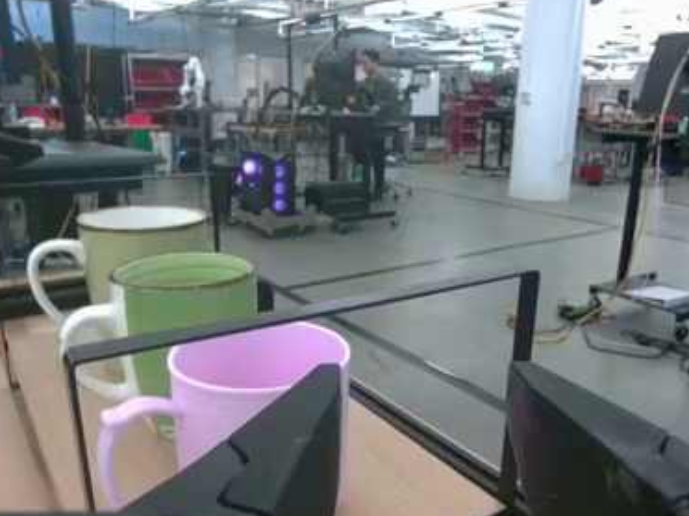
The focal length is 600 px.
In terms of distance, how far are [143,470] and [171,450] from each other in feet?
0.076

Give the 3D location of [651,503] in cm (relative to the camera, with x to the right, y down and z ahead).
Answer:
(3.1, 2.5, 5.9)

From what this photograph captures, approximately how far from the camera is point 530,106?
16.758ft

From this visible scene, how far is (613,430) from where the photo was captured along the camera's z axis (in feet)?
0.243

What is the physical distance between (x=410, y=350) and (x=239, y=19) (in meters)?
3.524

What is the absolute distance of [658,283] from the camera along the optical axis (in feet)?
10.823

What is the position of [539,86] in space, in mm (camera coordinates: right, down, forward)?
(1642, -1442, 5044)

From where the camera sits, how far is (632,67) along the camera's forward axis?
5.293 meters

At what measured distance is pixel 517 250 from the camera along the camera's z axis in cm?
427.7

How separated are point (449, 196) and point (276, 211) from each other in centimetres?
187.3

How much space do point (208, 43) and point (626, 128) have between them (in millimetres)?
3372

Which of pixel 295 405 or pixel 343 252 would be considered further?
pixel 343 252

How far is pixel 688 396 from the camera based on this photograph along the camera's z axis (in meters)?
2.276

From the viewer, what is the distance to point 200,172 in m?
4.770

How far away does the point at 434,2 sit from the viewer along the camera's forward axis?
5493 mm

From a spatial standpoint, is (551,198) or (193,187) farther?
(551,198)

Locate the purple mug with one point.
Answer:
(236, 415)

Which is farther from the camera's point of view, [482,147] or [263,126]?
[482,147]
